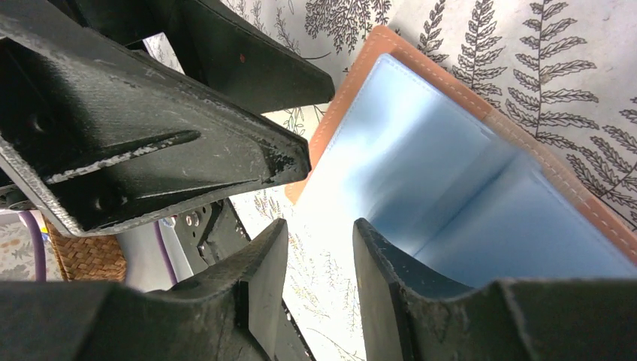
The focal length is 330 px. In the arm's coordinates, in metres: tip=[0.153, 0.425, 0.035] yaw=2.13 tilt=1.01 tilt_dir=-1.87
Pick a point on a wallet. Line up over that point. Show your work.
Wallet: at (432, 168)
Going straight down, the gripper lands at: (341, 217)
Offset right in the image ≈ 0.044 m
Offset up in the image ≈ 0.028 m
Image right, in the arm's axes = (cos(yaw), sin(yaw)) = (cos(2.13), sin(2.13)) = (-0.531, 0.848)
Image up, in the arm's axes = (-sin(yaw), cos(yaw)) = (-0.848, -0.531)
Move = offset right · image right + offset up · image up = 0.044 · (-0.531, 0.848) + 0.028 · (-0.848, -0.531) = (-0.047, 0.022) m
New position = tip + move = (0.153, 0.425) + (-0.047, 0.022) = (0.106, 0.447) m
Length of the move = √((-0.047)² + 0.022²) = 0.052 m
Already lined up (within 0.02 m)? 0.052 ≥ 0.02, so no
